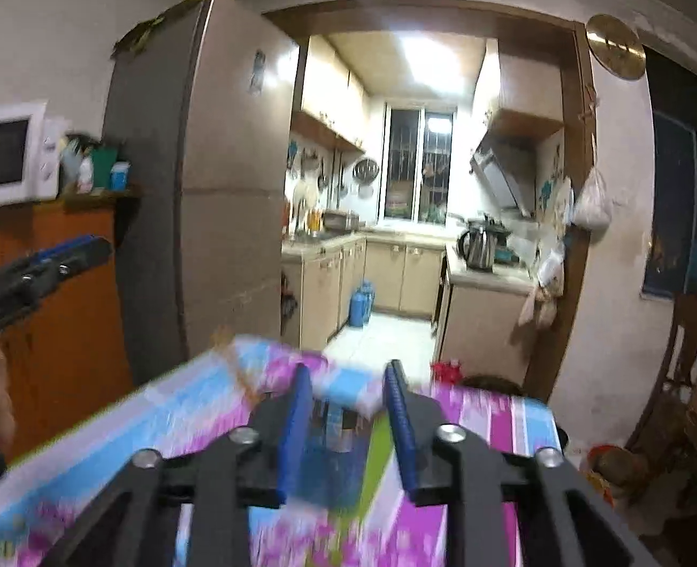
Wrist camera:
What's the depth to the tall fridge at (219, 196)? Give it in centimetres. 98cm
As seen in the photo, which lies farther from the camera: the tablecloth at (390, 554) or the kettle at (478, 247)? The kettle
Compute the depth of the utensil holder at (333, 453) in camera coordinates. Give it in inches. 12in
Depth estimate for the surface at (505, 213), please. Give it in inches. 99in
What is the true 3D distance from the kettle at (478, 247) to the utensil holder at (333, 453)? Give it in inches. 63in
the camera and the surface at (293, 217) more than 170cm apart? Yes
